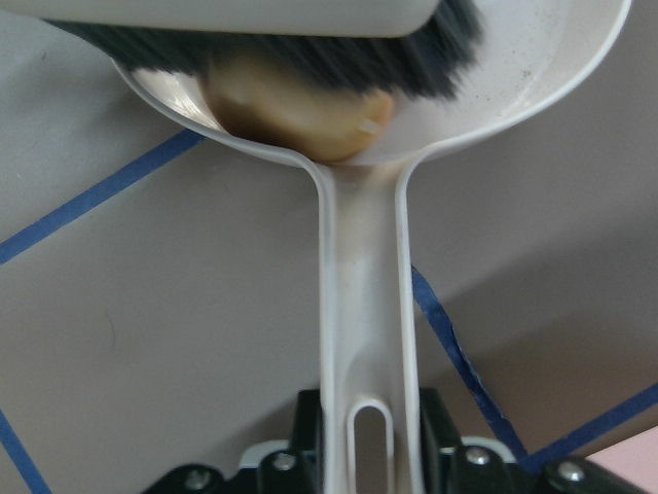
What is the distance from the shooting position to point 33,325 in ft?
0.839

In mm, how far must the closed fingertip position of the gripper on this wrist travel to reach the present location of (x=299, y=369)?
92

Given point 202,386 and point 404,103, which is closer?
point 404,103

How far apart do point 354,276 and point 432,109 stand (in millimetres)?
97

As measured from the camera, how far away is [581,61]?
7.00 inches

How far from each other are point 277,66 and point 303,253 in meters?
0.104

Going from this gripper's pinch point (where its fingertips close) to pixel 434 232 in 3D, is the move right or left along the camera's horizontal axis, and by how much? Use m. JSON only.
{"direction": "right", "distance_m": 0.041}

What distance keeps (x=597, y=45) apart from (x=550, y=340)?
0.138 meters

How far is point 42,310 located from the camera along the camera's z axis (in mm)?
255

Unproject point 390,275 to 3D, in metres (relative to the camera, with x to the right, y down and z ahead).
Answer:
(0.020, 0.009, 0.157)

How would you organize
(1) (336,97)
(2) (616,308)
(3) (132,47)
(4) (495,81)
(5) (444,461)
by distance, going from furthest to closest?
(2) (616,308), (4) (495,81), (1) (336,97), (3) (132,47), (5) (444,461)

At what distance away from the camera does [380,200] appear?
166 millimetres

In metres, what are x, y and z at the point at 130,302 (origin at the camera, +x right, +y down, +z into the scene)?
(-0.106, 0.028, 0.252)

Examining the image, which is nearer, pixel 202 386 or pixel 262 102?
pixel 262 102

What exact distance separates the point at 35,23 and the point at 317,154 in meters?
0.183

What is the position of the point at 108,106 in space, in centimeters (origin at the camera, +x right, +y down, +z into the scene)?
(-11.6, -7.5, 25.0)

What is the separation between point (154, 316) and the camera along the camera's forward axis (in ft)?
0.826

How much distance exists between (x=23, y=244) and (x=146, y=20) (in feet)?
0.590

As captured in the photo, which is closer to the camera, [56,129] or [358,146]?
[358,146]

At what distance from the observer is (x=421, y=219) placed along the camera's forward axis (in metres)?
0.243

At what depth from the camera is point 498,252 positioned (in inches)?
9.50

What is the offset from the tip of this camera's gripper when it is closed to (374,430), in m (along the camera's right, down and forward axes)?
(0.008, 0.026, 0.061)

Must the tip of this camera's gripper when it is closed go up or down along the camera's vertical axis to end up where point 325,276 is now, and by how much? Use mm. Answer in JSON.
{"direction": "up", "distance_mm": 49}

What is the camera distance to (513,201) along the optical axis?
24.0 centimetres

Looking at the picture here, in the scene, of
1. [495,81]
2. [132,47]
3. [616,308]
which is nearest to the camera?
[132,47]

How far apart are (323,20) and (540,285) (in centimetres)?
18.1

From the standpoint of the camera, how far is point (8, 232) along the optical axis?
255 millimetres
